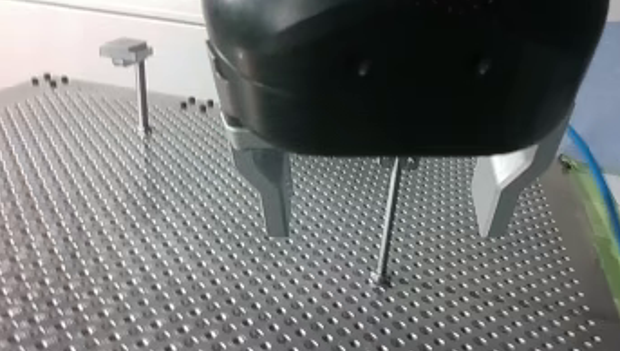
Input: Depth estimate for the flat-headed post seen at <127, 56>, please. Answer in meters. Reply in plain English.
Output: The depth of the flat-headed post seen at <127, 56> is 0.653 m.
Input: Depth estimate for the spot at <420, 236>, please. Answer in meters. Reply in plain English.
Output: The depth of the spot at <420, 236> is 0.536 m.
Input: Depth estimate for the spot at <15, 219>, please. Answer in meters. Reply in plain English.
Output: The depth of the spot at <15, 219> is 0.511 m.
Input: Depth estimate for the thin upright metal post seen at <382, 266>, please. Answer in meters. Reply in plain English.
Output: The depth of the thin upright metal post seen at <382, 266> is 0.456 m.
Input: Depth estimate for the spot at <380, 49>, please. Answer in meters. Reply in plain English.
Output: The depth of the spot at <380, 49> is 0.083 m.
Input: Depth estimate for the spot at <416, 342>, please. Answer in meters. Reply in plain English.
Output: The depth of the spot at <416, 342> is 0.390 m.
